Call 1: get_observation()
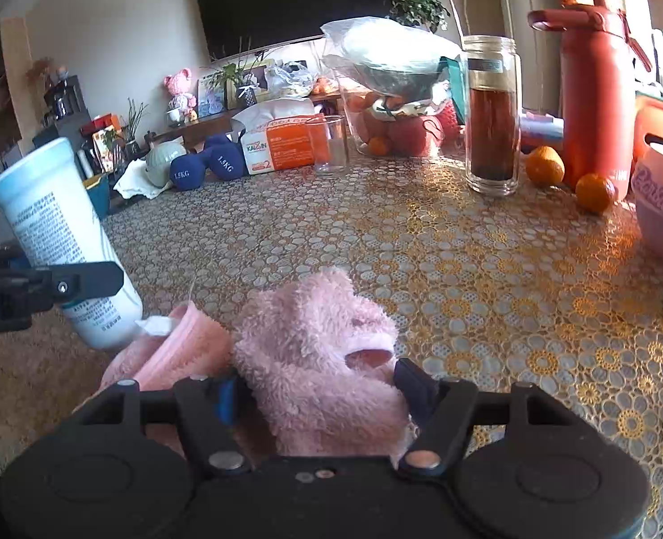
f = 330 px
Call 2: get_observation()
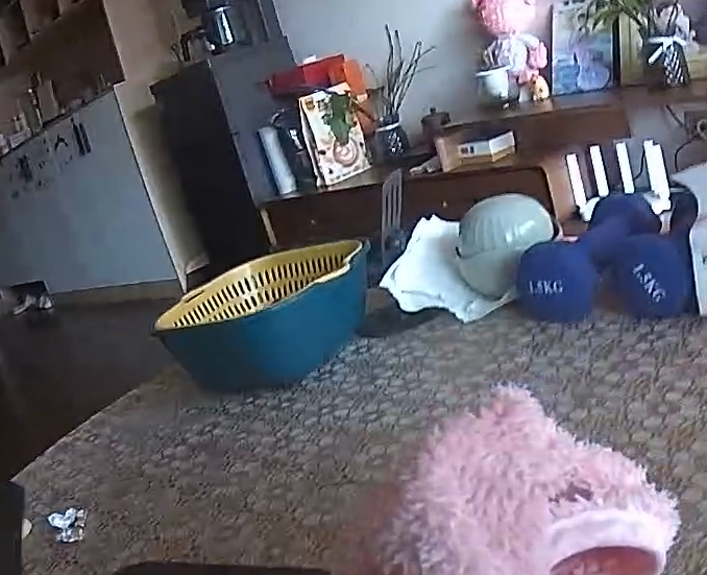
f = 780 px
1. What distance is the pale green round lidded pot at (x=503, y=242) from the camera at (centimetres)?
roughly 63.3 centimetres
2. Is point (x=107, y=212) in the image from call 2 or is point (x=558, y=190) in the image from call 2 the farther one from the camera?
point (x=107, y=212) in the image from call 2
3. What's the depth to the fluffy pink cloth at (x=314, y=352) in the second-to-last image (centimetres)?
roughly 9.8 centimetres
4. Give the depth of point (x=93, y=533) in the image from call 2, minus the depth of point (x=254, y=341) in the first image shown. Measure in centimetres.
40.3 centimetres
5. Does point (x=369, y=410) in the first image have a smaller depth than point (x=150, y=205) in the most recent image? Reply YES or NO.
YES
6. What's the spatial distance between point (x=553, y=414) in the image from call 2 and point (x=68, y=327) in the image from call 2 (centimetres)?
roughly 372.9 centimetres
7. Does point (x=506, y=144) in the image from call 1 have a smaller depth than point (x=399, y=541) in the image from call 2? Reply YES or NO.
NO
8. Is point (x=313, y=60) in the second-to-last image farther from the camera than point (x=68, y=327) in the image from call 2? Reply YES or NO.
NO
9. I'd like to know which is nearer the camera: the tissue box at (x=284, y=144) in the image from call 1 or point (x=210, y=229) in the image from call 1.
point (x=210, y=229) in the image from call 1
